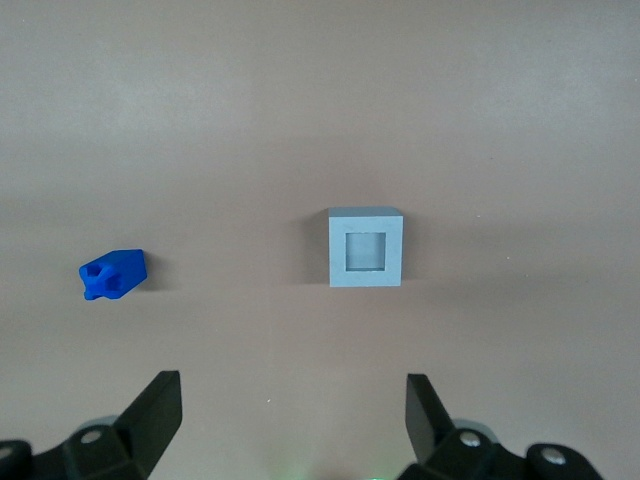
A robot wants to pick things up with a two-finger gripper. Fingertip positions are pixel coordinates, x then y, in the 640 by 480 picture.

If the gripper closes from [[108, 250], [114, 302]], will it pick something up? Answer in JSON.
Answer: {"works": true}

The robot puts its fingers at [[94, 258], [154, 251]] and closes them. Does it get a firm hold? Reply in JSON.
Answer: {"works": false, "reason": "finger_hits_object"}

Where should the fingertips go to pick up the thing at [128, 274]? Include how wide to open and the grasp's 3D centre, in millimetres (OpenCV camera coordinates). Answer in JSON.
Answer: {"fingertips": [[85, 254], [131, 299]], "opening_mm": 82, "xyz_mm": [-285, 49, 507]}

